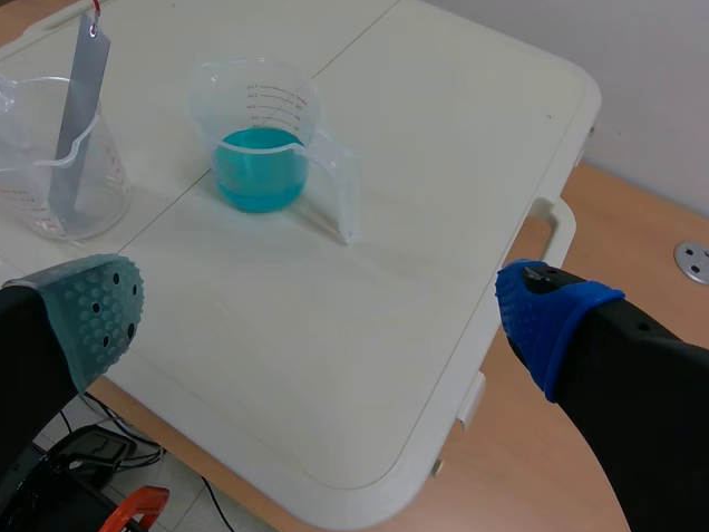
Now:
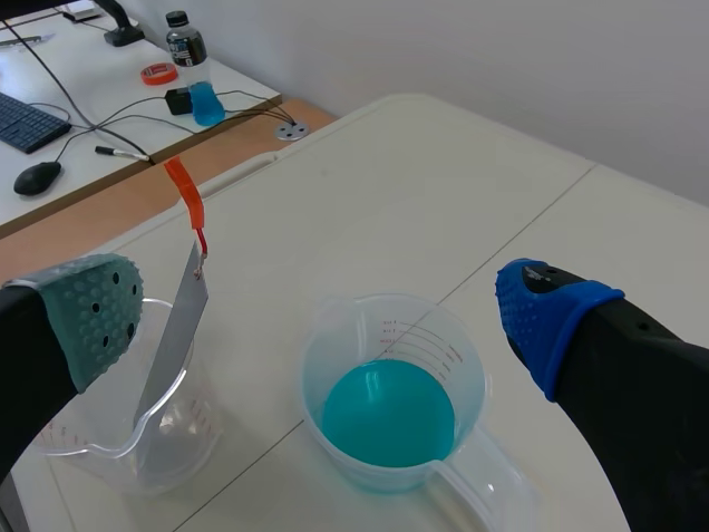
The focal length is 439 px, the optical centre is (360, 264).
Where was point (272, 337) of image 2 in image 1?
[156, 132]
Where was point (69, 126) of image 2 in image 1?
out of view
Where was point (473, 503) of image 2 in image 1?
[327, 210]
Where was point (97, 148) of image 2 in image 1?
out of view
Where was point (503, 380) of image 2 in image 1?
[341, 141]
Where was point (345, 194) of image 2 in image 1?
[196, 21]
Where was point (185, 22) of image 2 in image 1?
out of view
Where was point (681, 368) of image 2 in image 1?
on the gripper
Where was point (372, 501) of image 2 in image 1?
[258, 220]
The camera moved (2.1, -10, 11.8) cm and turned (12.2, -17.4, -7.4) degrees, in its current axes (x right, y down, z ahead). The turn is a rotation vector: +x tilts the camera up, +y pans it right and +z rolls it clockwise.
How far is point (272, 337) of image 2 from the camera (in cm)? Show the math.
Match in image 1: (156, 132)
Lens distortion: small
With the camera's turn undone = (156, 132) rotated by (-12.2, 17.4, 7.4) degrees = (317, 222)
Parallax in y = 222 - 337 = -115 px
Pixels from centre = 222 - 264 = -42 px
Depth = (focal length * move down - pixels from centre * move ahead) / parallax = (439 * (-10) - (-42) * 11.8) / (-115) = (-4390 - (-495.6)) / (-115) = -3894.4 / (-115) = 33.9 cm
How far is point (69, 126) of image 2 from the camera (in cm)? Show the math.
Match in image 1: out of view, so can't triangulate
Depth by eye ≈ 95.8 cm
